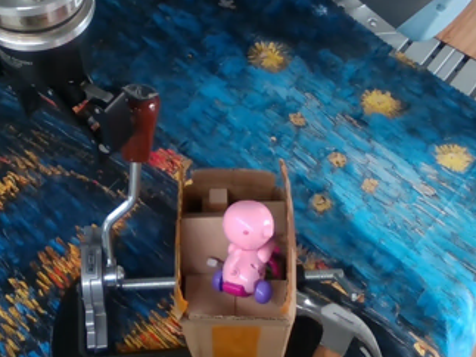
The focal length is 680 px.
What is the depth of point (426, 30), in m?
0.880
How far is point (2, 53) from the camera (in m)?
0.518
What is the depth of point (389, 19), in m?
0.914
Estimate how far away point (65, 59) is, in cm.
51.9
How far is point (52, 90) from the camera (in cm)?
56.1
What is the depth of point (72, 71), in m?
0.534
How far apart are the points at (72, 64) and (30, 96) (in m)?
0.130
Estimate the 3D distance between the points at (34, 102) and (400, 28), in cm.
51.3
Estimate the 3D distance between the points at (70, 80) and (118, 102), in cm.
4.2
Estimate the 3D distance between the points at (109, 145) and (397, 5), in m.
0.497
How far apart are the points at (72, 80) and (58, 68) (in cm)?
2.2
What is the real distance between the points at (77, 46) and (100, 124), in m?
0.068
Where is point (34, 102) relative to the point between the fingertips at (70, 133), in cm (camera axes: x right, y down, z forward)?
-3.5, -3.0, 0.3
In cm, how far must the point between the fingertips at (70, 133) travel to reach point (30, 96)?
5.0
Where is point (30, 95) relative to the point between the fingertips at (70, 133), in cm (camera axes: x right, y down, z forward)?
-3.6, -3.5, -0.9
